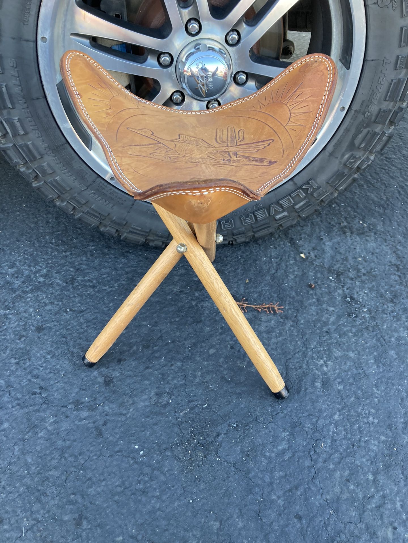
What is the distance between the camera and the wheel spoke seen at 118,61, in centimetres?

96.2 centimetres

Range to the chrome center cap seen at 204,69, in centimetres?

94.9 centimetres

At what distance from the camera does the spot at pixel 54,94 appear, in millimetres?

939 millimetres

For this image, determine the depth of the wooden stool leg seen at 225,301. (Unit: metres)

0.873 metres

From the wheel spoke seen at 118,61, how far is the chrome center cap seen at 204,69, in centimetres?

14.2 centimetres

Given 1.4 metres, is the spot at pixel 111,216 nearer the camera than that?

yes

